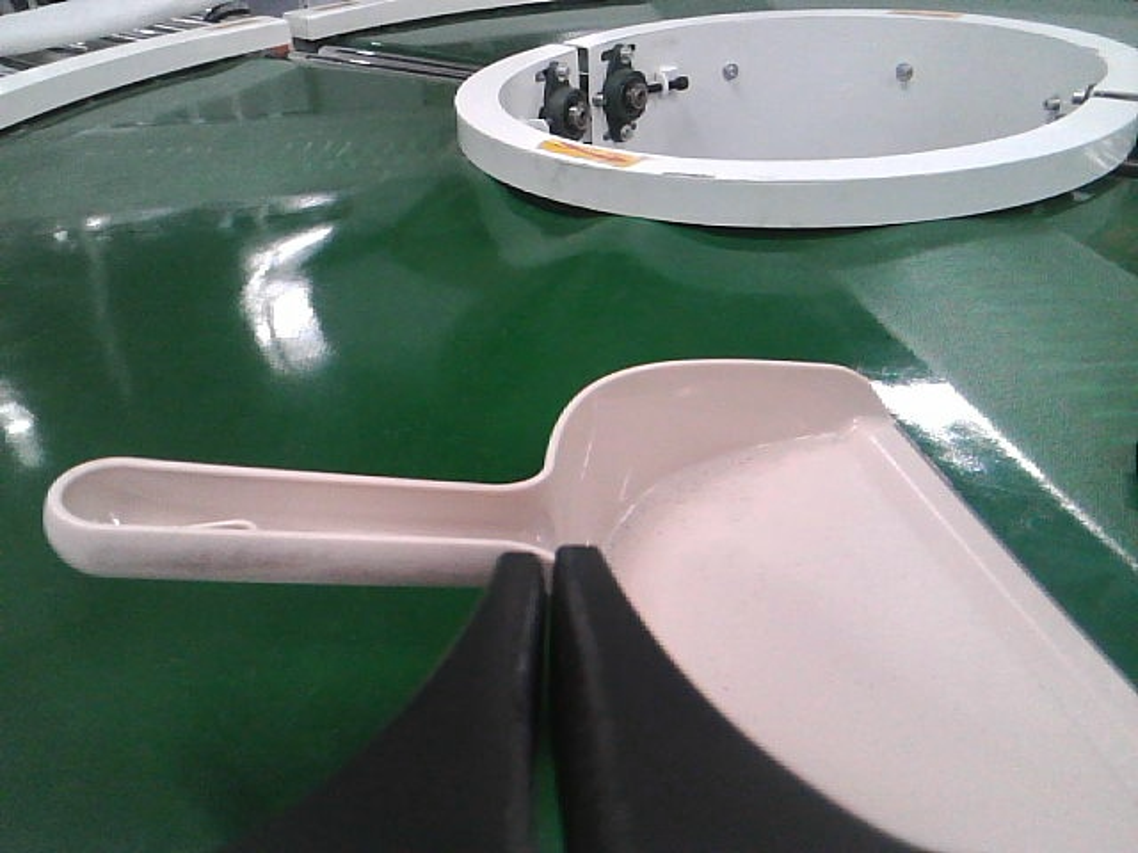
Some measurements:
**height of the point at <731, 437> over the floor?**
16mm

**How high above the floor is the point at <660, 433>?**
28mm

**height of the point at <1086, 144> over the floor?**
34mm

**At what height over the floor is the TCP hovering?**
133mm

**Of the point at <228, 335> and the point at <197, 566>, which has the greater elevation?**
The point at <197, 566>

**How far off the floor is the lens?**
221mm

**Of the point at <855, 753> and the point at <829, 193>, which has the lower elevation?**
The point at <855, 753>

